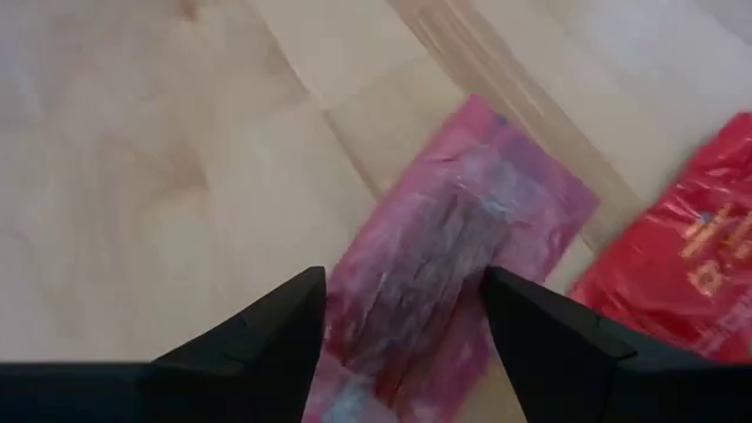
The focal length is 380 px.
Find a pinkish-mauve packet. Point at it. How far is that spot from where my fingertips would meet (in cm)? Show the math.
Where the fingertips would meet: pixel (414, 282), depth ≈ 11.0 cm
Pinkish-mauve packet: pixel (487, 205), depth ≈ 11.8 cm
Forward = object depth − fingertip depth = 11.8 − 11.0 = 0.8 cm
Right of the fingertips ≈ 2.3 cm
Down from the fingertips ≈ -2.2 cm
Straight-line distance = √(forward² + right² + down²) = √(0.8² + 2.3² + (-2.2)²) = 3.3 cm
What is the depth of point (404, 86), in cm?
14.0
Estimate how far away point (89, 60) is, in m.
0.163
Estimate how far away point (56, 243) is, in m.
0.133
